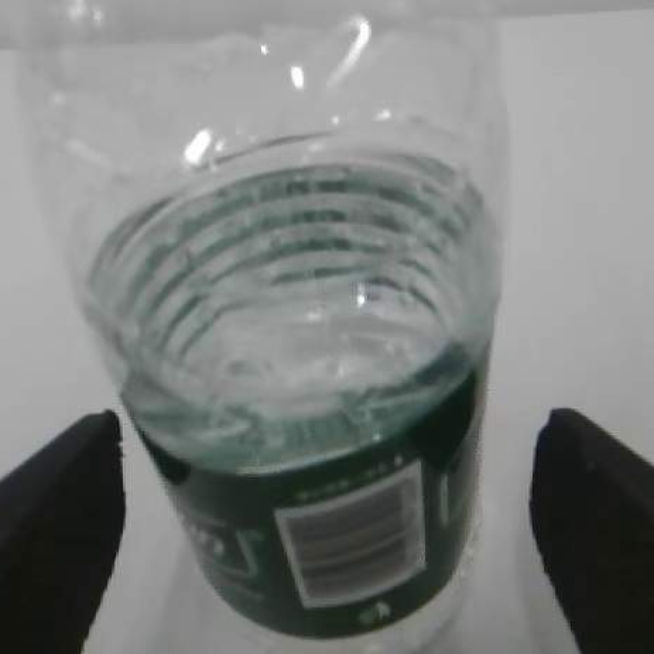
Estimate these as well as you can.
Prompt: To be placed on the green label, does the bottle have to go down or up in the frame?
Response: Down

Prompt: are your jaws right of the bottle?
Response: Yes

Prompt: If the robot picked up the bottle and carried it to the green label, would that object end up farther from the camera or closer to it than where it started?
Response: Closer

